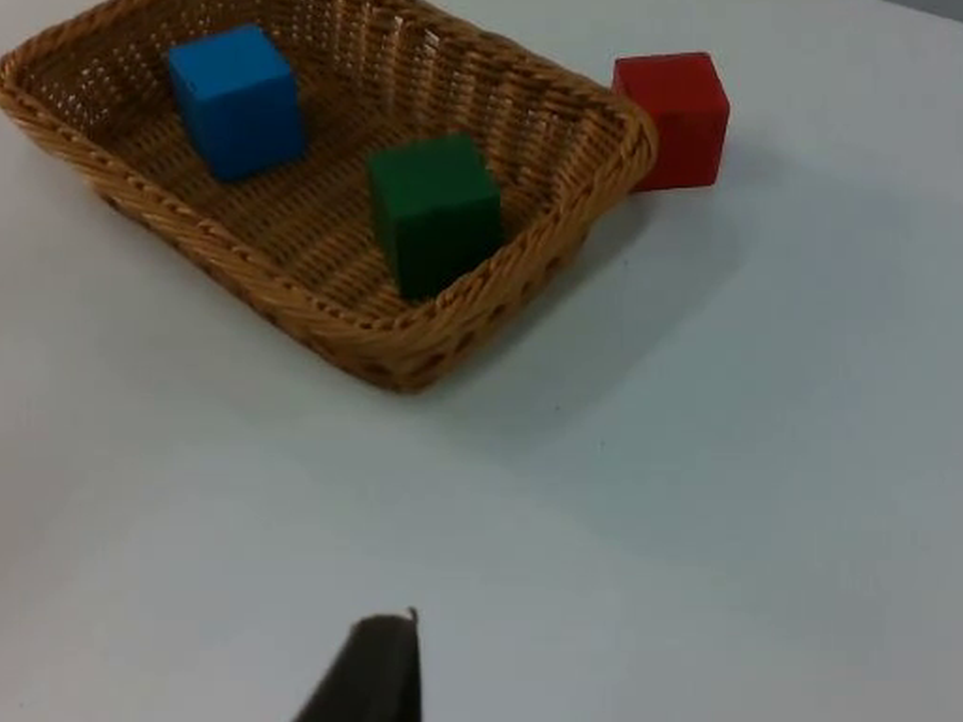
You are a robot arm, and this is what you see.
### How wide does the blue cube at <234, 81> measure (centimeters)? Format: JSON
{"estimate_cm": 6.2}

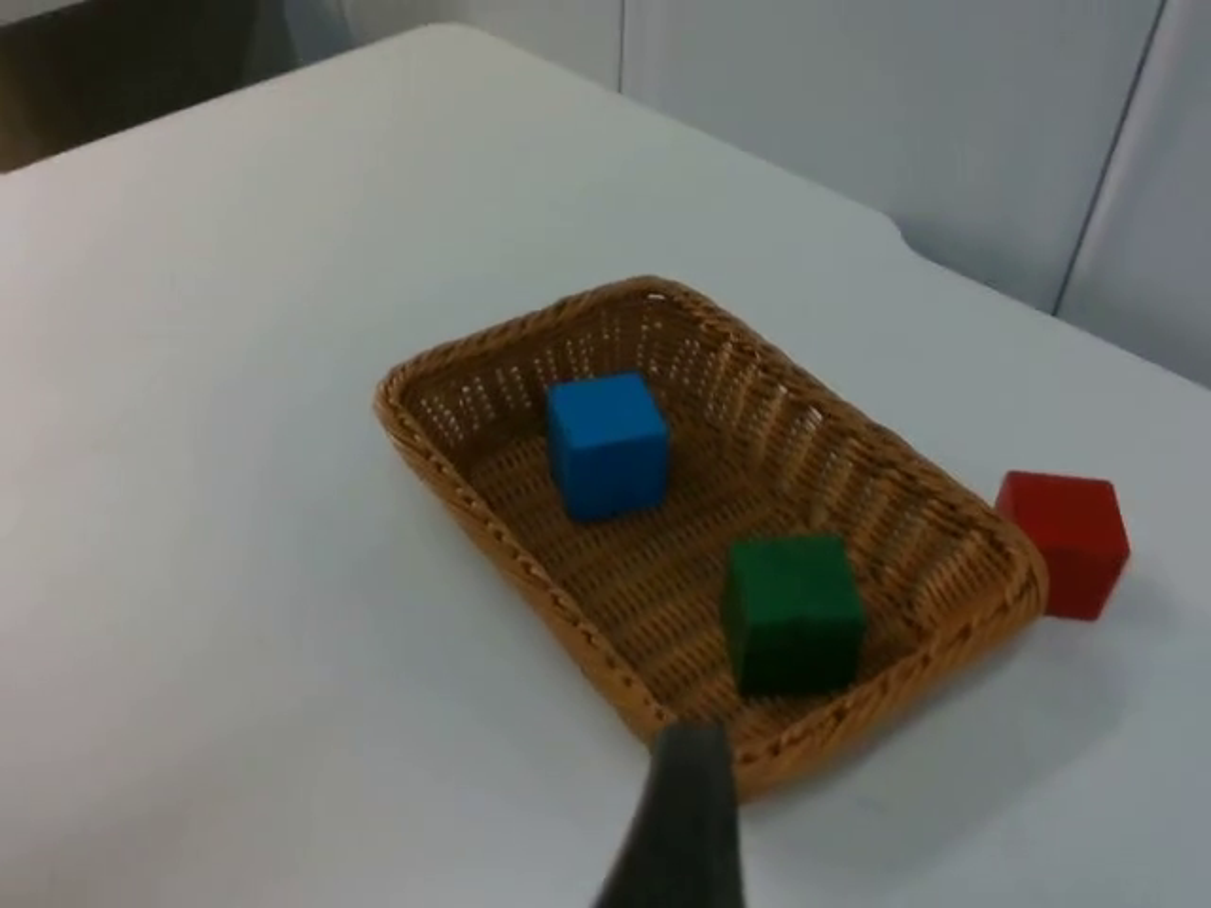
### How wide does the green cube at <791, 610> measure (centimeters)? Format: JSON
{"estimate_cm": 6.1}

